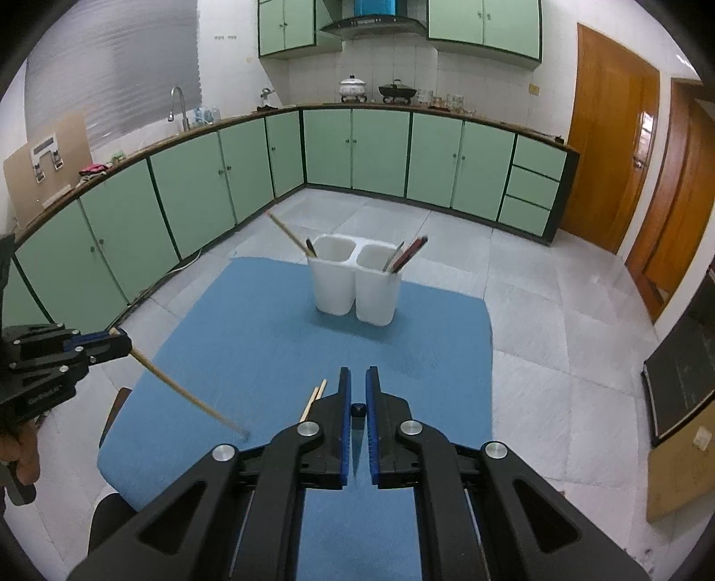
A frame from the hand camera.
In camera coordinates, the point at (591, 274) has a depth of 1.50 metres.
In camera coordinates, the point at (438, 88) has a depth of 1.73 metres.
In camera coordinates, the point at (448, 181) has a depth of 1.80 metres.
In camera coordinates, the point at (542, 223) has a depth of 1.63 metres.
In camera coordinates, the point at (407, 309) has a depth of 0.51 metres.
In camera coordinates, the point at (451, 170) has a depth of 1.73 metres.
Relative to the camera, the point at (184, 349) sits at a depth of 0.43 metres.
